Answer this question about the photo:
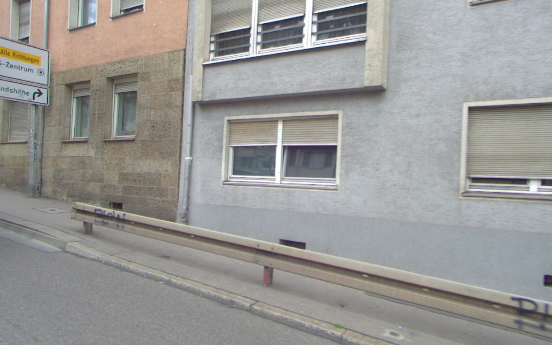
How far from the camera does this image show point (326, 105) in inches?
273

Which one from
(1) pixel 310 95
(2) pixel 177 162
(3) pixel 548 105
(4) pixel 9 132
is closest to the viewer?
(3) pixel 548 105

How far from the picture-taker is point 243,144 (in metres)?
8.04

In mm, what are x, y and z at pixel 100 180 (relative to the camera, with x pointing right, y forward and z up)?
(-4470, 10168, -192)

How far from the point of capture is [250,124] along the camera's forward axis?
26.1 feet

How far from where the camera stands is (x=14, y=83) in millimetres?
10674

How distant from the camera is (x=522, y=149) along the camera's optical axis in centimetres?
544

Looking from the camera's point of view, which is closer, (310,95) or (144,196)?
(310,95)

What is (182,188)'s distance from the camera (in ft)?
28.6

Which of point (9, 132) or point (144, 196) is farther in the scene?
point (9, 132)

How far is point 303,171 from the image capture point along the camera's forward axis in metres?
7.28

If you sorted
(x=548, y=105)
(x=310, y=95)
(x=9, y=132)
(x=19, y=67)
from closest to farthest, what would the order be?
(x=548, y=105) → (x=310, y=95) → (x=19, y=67) → (x=9, y=132)

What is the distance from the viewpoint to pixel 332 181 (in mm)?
6978

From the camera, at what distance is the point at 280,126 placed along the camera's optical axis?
298 inches

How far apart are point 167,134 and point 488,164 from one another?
6.44 meters

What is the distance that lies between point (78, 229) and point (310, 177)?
4.46 meters

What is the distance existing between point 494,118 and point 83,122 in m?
10.6

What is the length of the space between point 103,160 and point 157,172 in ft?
6.65

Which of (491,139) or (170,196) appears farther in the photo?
(170,196)

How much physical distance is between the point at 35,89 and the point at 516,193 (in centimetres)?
1172

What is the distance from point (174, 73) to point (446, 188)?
613 centimetres

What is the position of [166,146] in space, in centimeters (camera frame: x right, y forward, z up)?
(-247, 896, 55)

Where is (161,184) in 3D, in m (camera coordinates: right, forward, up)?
(-2.58, 8.98, -0.28)
